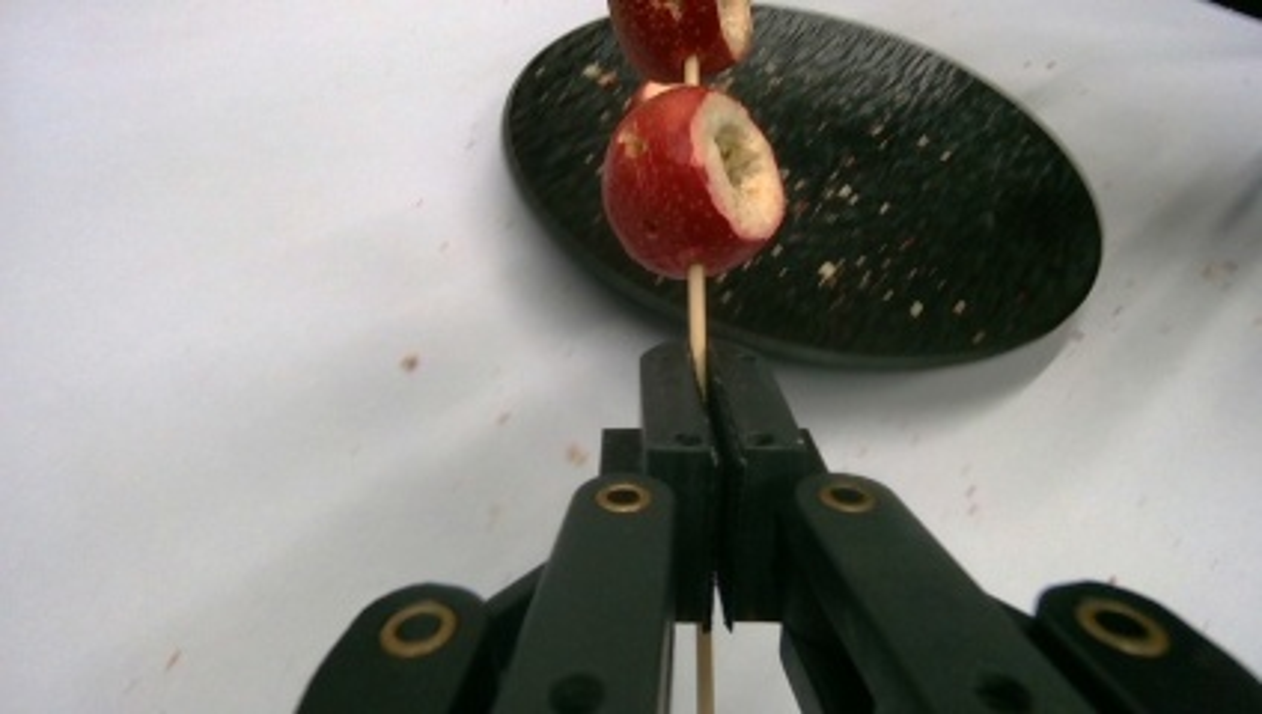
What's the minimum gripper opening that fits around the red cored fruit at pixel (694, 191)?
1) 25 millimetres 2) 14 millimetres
1
